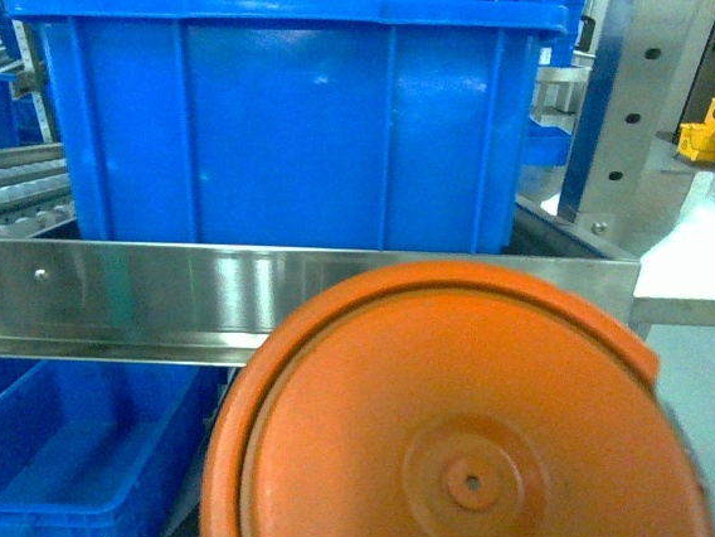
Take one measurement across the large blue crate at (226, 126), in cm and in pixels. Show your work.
Real span ~ 33.1 cm
Edges: (59, 126), (526, 126)
Span in pixels = 526 - 59 = 467 px
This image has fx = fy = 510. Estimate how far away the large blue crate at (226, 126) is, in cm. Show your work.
Depth = focal length * real span / span in pixels = 510 * 33.1 / 467 = 36.1 cm
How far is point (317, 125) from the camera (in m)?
0.34
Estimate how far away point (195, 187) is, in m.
0.36
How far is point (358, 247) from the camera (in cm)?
37.9
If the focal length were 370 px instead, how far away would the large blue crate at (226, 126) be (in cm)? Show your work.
Depth = focal length * real span / span in pixels = 370 * 33.1 / 467 = 26.2 cm
